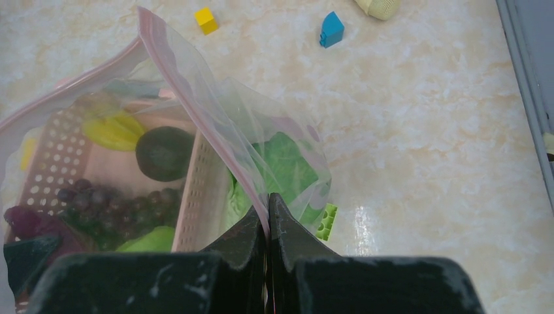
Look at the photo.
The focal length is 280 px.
Operator: To put the blue block at x=331, y=27 on the opposite side of the yellow block at x=206, y=22 in the camera's view, should it be moved right or left?
Robot: Left.
Operator: With x set to the yellow block at x=206, y=22's center column, would img[:, :x] contain the blue block at x=331, y=27's center?
Robot: No.
